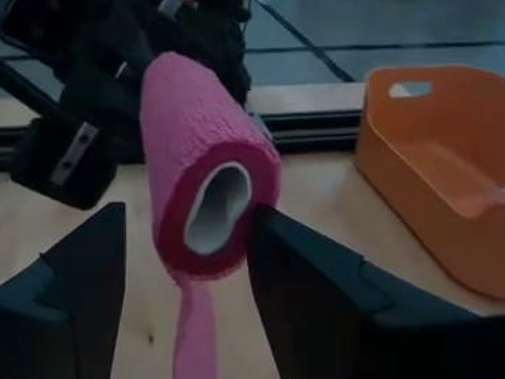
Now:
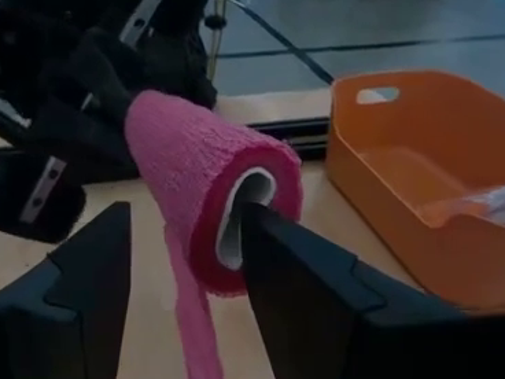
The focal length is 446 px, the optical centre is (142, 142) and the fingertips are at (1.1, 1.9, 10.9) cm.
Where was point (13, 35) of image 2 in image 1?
out of view
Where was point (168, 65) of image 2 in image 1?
[207, 43]
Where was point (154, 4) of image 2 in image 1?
out of view
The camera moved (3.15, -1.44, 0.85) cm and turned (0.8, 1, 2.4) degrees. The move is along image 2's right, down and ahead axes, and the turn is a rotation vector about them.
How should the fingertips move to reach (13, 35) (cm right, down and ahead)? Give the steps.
Match in image 1: out of view, so can't triangulate
Depth ≈ 24.3 cm
Right of the camera = (x - centre x) · depth / focal length = (13 - 142) · 24.3 / 446 = -7.0 cm
Down from the camera = (y - centre y) · depth / focal length = (35 - 142) · 24.3 / 446 = -5.8 cm
From the fingertips = (right, down, depth) - fingertips = (-7.0, -5.8, 24.3) - (1.1, 1.9, 10.9) = (-8.1, -7.7, 13.4) cm
Would closing now pinch that exact spot? no
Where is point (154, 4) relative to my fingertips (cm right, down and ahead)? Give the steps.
Match in image 1: out of view, so can't triangulate
Depth ≈ 25.4 cm
Right of the camera = (x - centre x) · depth / focal length = (154 - 142) · 25.4 / 446 = 0.7 cm
Down from the camera = (y - centre y) · depth / focal length = (4 - 142) · 25.4 / 446 = -7.9 cm
From the fingertips = (right, down, depth) - fingertips = (0.7, -7.9, 25.4) - (1.1, 1.9, 10.9) = (-0.4, -9.8, 14.5) cm
Would closing now pinch that exact spot? no
